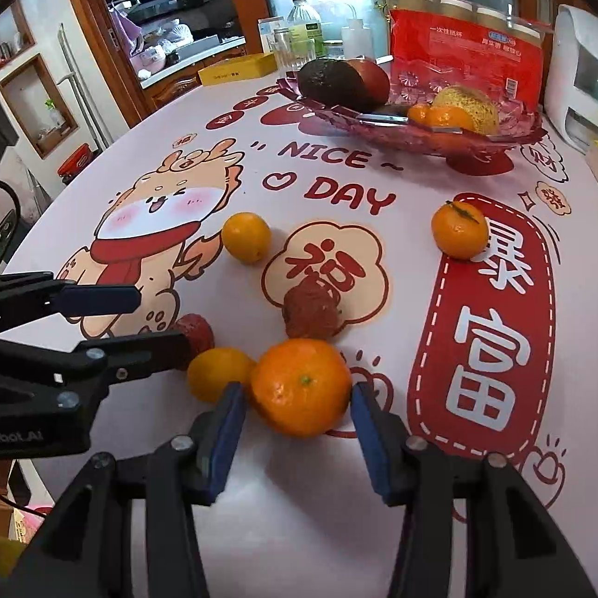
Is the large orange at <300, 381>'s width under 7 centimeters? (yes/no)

yes

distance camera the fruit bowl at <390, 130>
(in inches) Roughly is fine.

6

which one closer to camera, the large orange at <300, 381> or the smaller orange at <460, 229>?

large orange

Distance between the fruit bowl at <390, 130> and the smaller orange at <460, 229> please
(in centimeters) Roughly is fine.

8

